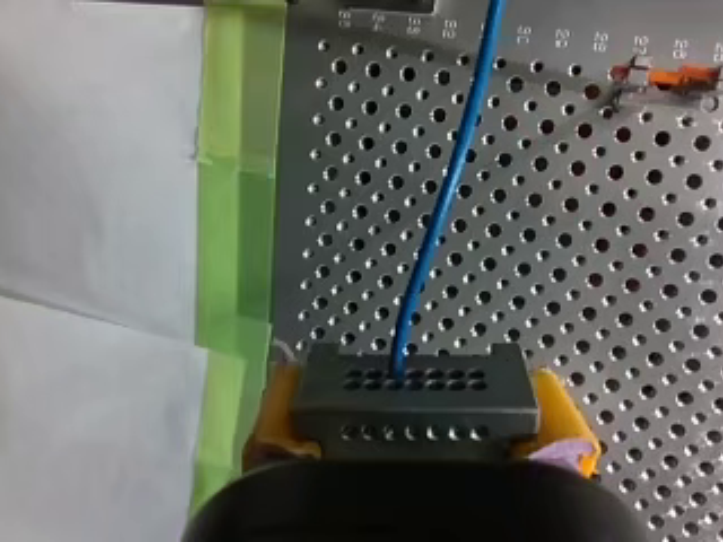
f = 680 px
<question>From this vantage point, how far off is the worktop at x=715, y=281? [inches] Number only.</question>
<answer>14.2</answer>
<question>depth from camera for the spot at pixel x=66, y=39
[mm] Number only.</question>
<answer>435</answer>
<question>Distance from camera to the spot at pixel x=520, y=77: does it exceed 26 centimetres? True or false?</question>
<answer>True</answer>
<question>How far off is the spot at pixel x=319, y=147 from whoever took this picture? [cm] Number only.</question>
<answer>40.5</answer>
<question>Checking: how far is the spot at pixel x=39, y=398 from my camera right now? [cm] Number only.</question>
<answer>50.9</answer>
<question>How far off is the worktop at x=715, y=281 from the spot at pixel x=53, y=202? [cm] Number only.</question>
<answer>41.1</answer>
